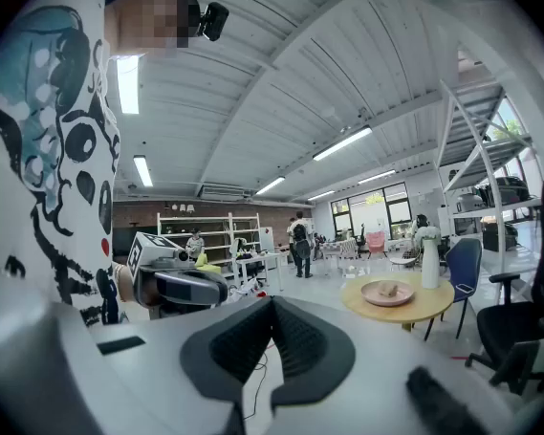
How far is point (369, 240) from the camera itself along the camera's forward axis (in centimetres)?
427.2

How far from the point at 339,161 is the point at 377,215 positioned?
283.3 centimetres

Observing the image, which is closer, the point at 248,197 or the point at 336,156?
the point at 336,156

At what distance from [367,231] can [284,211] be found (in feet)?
11.049

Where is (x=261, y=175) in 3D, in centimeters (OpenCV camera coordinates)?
(-29.8, -120.1, 404.5)

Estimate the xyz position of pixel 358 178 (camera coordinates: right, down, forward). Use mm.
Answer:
(2984, -1396, 4543)

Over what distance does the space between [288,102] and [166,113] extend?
5.580 ft

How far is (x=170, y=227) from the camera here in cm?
340.6

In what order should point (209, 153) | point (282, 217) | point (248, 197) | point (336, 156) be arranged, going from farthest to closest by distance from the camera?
point (282, 217), point (248, 197), point (336, 156), point (209, 153)

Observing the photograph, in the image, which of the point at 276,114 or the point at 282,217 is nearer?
the point at 276,114

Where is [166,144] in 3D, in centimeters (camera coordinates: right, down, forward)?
(-186.8, -132.3, 212.0)

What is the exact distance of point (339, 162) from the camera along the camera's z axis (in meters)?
3.594

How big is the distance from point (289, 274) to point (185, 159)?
12.410ft

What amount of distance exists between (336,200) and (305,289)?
388.1cm

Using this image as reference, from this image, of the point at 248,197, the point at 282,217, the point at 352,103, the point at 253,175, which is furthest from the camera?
the point at 282,217

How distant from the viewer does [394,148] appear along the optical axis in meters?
2.851

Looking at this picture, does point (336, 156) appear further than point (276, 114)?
Yes

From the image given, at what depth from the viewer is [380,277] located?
2.401ft

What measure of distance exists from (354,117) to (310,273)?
11.478ft

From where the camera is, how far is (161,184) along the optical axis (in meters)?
3.322

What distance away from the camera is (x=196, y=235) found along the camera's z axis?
329.0cm

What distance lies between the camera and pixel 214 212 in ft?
14.609

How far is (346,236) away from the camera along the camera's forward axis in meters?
3.751
